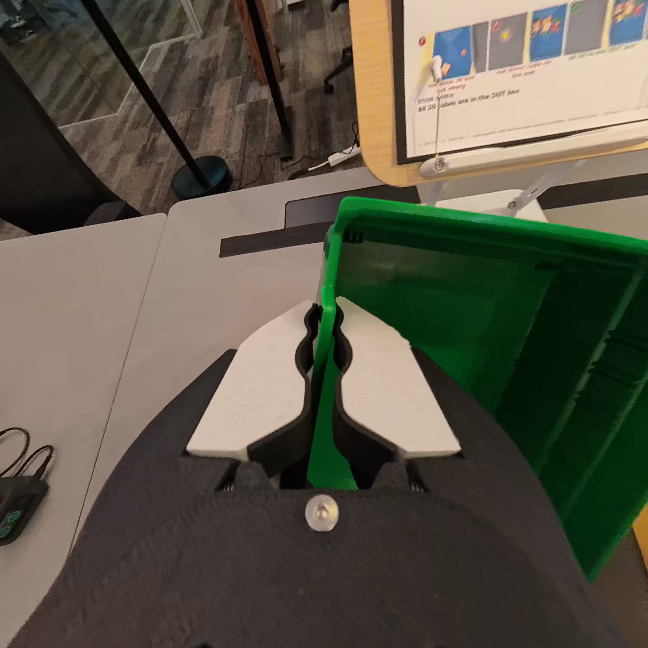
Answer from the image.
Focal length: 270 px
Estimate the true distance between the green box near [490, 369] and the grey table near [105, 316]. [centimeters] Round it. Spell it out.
Sixty-two centimetres.
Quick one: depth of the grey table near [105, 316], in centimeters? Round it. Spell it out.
Fifty-one centimetres.
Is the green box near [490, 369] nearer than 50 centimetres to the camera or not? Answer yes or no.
Yes.
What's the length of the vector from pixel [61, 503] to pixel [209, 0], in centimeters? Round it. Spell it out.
Five hundred eighteen centimetres.
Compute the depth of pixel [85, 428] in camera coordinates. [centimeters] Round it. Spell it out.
Forty-two centimetres.
